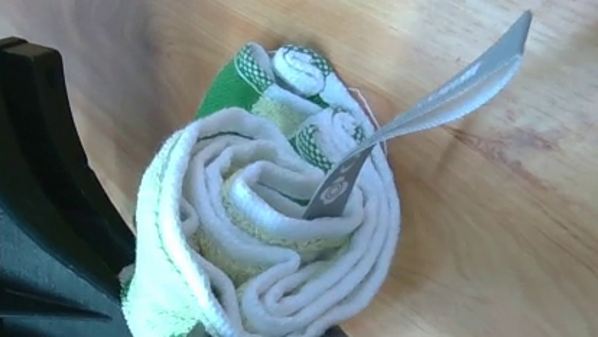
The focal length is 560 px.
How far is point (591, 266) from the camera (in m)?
0.113
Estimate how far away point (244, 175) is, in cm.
12.7
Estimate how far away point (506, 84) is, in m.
0.111
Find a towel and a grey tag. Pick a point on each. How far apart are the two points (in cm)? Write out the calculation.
Towel: pixel (231, 261), depth ≈ 12.4 cm
Grey tag: pixel (483, 80), depth ≈ 10.8 cm
Offset in the image plane ≈ 6.1 cm
Depth offset = 12.4 - 10.8 = 1.6 cm
Straight-line distance = sqrt(offset in the image plane^2 + depth offset^2) = sqrt(6.1^2 + 1.6^2) = 6.3 cm
